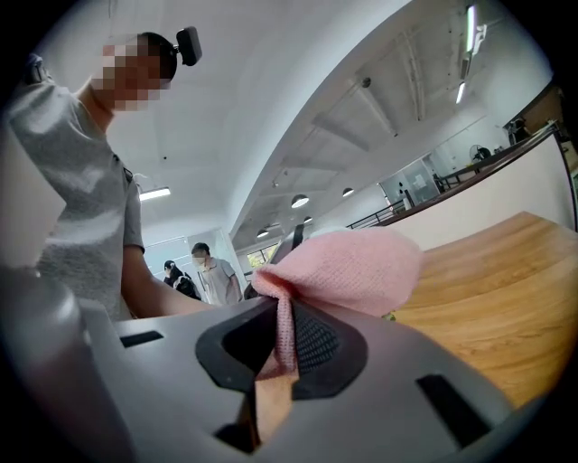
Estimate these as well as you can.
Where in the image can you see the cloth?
(349, 269)
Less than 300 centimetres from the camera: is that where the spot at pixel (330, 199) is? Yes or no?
No
